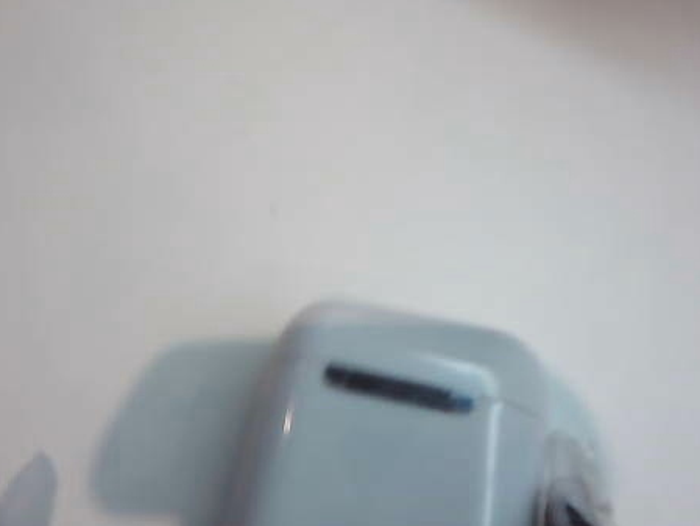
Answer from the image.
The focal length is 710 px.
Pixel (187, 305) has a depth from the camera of five inches.
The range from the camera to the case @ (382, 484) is four inches.
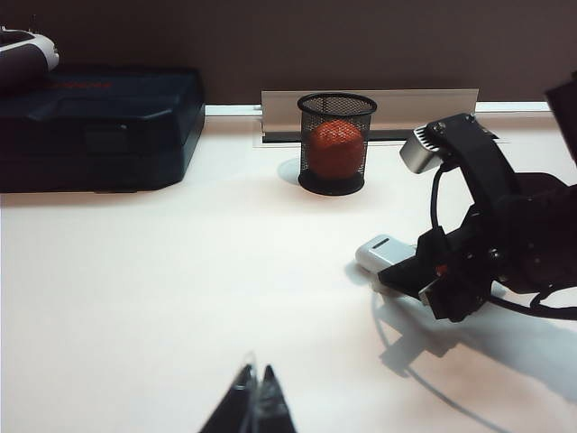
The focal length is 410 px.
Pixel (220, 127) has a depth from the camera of twenty-seven inches.
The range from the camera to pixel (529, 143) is twenty-five inches.
